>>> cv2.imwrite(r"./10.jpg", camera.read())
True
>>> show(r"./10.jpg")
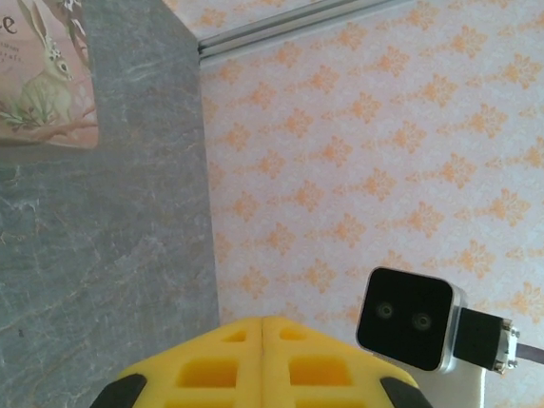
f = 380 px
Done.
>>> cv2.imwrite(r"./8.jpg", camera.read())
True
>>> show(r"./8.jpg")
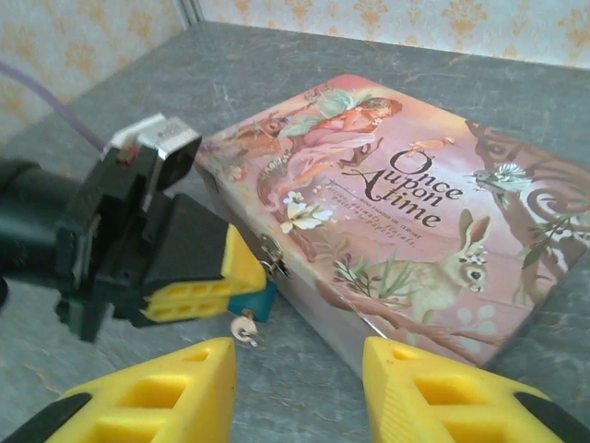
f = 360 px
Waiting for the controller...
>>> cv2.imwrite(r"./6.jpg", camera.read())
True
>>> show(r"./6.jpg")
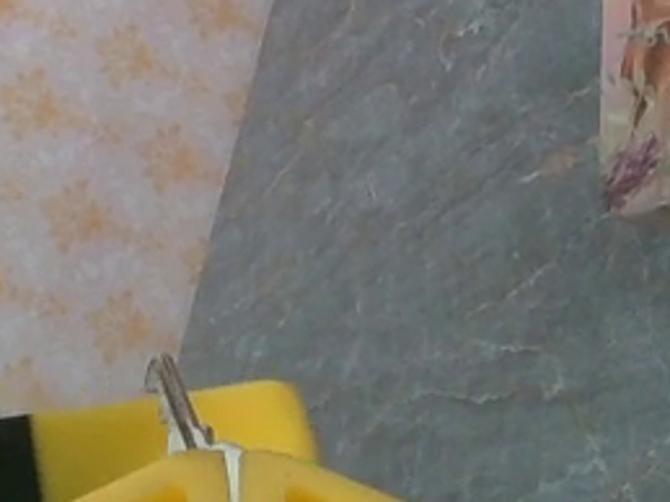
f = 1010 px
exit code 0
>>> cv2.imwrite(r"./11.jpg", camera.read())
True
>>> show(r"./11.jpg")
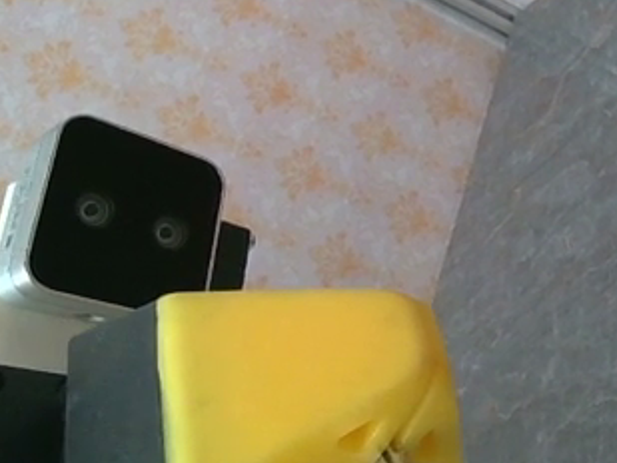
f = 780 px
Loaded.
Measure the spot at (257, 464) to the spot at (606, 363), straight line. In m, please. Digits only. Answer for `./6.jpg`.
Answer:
0.332
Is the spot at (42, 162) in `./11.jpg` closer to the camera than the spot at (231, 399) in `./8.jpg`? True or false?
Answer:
False
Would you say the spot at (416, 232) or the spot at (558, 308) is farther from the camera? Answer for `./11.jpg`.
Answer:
spot at (416, 232)
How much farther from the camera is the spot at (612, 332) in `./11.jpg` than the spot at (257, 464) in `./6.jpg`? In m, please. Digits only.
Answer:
0.381
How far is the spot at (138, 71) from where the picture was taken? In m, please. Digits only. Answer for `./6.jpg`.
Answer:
0.824
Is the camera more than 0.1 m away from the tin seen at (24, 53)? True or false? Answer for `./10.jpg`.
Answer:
True
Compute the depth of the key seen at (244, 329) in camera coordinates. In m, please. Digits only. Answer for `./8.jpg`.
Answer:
0.214
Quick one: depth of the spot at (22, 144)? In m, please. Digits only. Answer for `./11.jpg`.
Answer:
0.751
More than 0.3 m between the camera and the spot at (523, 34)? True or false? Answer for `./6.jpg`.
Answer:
True
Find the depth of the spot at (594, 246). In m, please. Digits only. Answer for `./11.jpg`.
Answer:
0.522
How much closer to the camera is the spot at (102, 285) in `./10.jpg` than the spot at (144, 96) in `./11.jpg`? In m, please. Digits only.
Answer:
0.411
